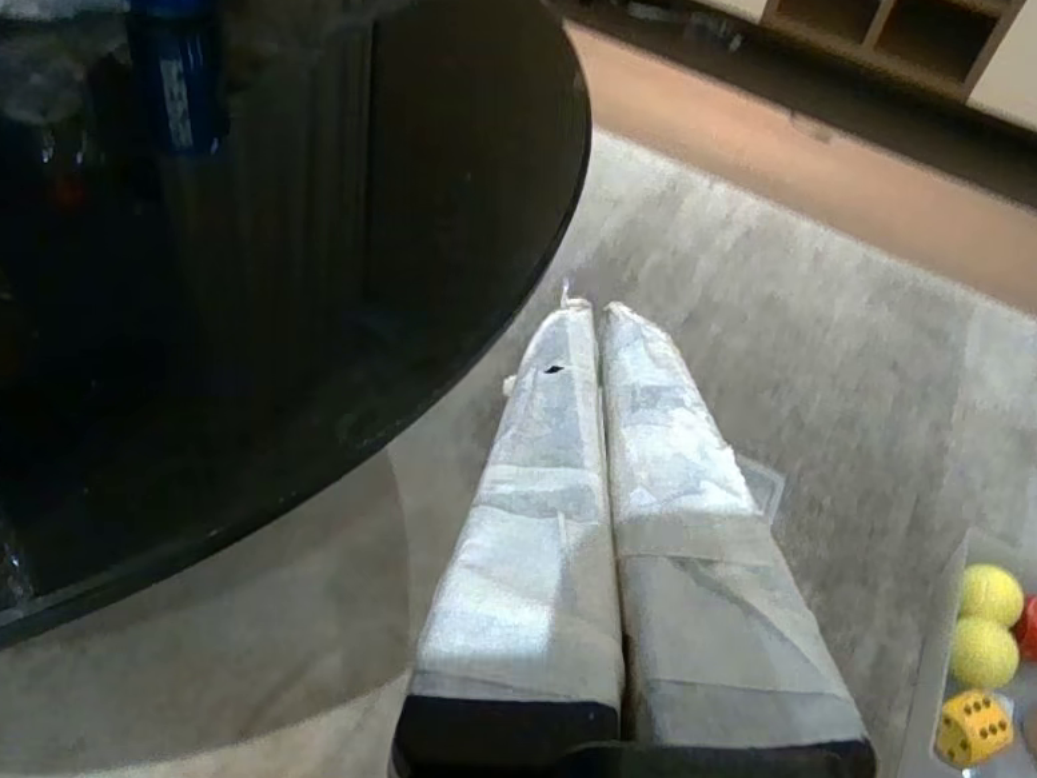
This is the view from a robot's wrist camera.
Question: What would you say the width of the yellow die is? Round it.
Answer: 7 cm

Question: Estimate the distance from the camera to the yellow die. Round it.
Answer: 75 cm

